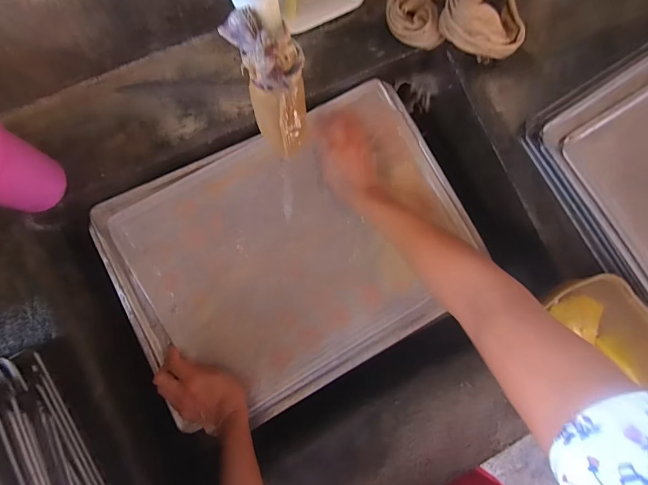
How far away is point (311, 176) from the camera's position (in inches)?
20.85

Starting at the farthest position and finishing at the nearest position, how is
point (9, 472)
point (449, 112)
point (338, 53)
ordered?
point (449, 112) > point (338, 53) > point (9, 472)

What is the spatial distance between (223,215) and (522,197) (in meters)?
0.435

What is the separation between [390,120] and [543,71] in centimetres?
24.5

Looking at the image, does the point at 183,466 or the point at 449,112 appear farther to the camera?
the point at 449,112

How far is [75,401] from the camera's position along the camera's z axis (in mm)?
454

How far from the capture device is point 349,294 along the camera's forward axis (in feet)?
1.773

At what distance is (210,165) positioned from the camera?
52.9cm

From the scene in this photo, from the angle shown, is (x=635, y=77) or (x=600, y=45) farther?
(x=600, y=45)

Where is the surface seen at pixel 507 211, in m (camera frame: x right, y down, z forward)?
(0.286, -0.049, 0.575)

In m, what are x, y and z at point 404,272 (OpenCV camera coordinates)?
(0.118, 0.044, 0.540)

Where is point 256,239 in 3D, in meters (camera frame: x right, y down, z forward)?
(-0.098, -0.005, 0.536)

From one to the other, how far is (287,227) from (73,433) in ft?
1.170

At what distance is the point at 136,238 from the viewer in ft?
1.705

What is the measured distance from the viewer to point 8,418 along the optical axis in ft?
1.134

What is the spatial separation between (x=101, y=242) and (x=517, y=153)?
611 millimetres

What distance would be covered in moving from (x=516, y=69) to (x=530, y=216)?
0.740ft

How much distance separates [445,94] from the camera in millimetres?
586

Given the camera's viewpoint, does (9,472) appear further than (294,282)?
No

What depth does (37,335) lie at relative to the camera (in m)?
0.462

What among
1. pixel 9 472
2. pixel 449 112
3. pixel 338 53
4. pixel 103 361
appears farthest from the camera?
pixel 449 112

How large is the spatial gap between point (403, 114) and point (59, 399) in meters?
0.595

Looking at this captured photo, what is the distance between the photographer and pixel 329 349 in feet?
1.760
